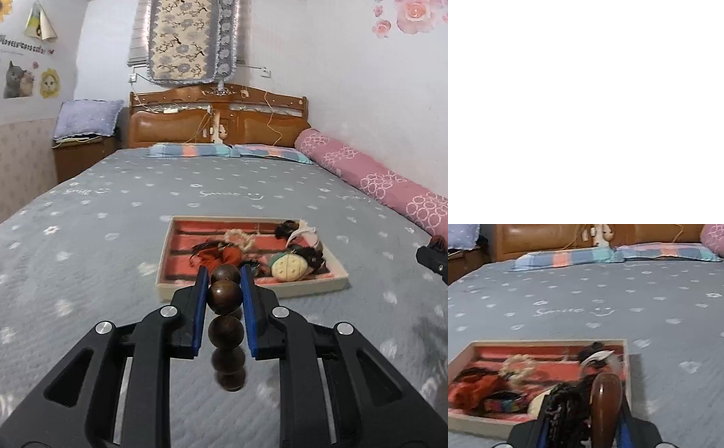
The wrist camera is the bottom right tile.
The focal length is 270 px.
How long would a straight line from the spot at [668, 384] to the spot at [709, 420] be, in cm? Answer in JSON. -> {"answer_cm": 10.4}
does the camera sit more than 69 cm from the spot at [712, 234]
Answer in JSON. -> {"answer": true}
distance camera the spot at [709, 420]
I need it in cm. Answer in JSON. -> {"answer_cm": 32.2}
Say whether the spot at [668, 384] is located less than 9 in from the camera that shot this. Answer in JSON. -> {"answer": false}
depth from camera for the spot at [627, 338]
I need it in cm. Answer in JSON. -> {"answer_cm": 58.9}
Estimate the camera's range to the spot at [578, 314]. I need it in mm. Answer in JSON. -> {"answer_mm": 756}
